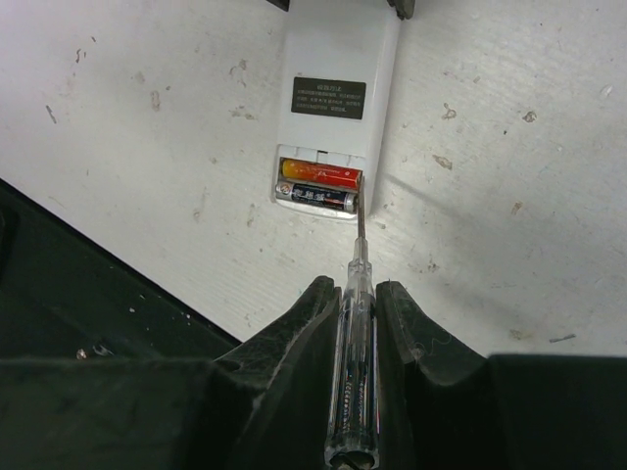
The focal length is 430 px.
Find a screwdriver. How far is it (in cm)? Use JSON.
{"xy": [352, 440], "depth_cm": 9.3}
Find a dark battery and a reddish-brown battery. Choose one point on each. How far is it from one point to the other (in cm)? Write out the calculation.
Dark battery: at (309, 195), depth: about 21.3 cm
Reddish-brown battery: at (300, 170), depth: about 21.4 cm
Gap in the image plane: about 1.3 cm
Depth gap = 21.4 - 21.3 = 0.1 cm
Distance = sqrt(gap in the image plane^2 + depth gap^2) = sqrt(1.3^2 + 0.1^2) = 1.3 cm
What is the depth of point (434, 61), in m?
0.205
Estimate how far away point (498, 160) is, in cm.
20.5
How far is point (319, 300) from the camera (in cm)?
11.5
